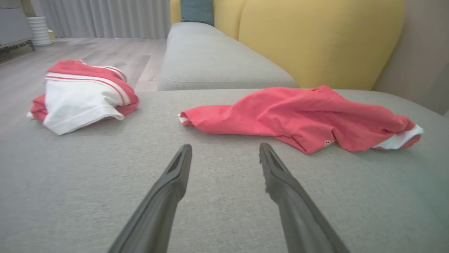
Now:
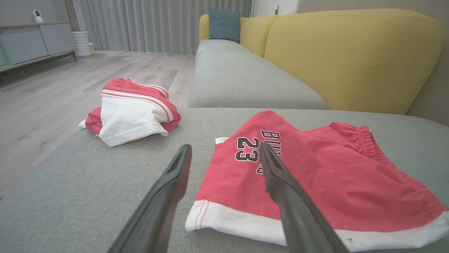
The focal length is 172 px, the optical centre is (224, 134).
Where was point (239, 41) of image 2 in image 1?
[213, 24]
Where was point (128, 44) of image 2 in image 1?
[94, 29]
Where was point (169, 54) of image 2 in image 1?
[140, 40]
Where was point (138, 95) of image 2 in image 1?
[88, 77]
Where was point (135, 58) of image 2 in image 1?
[102, 44]
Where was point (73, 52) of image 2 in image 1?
[30, 40]
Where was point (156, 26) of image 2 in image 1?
[123, 9]
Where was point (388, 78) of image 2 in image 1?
[354, 55]
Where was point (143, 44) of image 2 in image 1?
[110, 30]
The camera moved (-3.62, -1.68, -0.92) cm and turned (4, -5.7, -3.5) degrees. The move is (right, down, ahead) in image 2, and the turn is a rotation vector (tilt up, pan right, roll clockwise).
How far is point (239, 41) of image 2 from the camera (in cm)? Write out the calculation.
In image 1: (213, 24)
Lens distortion: small
With the camera's turn undone = (213, 24) rotated by (-4, 5.7, 3.5) degrees = (236, 40)
Disparity in x = 236 - 239 = -3 px, too small to triangulate
Estimated depth ~ 250.9 cm
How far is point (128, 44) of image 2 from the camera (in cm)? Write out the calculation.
In image 1: (94, 29)
Lens distortion: too large to triangulate
Estimated depth ~ 321.2 cm
